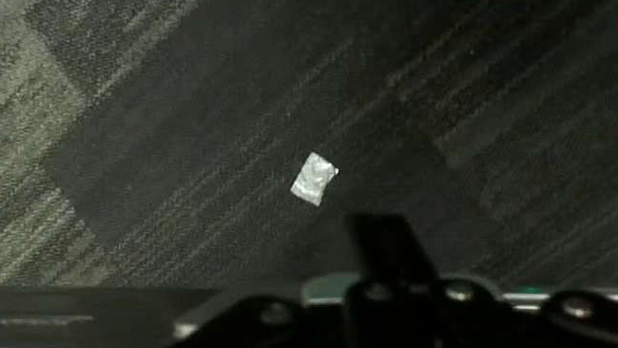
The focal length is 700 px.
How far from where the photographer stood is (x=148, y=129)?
46.50 inches

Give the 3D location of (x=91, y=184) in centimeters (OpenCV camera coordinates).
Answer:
(-37.8, 2.0, 120.4)

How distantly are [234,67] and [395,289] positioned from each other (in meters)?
1.044

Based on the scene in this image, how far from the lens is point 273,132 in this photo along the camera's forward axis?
44.61 inches

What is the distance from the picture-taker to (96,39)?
1202 mm

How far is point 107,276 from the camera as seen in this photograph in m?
1.195

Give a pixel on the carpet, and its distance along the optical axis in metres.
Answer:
[206, 116], 1.157 metres

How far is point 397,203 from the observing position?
3.578 ft

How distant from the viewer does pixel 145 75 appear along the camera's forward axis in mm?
1182

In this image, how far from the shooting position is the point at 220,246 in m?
1.149

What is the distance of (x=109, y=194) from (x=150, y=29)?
28.5 centimetres

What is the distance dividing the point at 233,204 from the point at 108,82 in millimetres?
304

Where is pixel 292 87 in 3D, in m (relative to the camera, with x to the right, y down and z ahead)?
(-0.027, -0.137, 1.129)

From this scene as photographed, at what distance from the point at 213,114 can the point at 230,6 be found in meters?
0.175

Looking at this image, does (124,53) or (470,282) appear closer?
(470,282)

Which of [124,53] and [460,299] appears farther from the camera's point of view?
[124,53]

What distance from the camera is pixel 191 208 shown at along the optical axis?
1.161 metres

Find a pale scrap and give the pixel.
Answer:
[314,179]
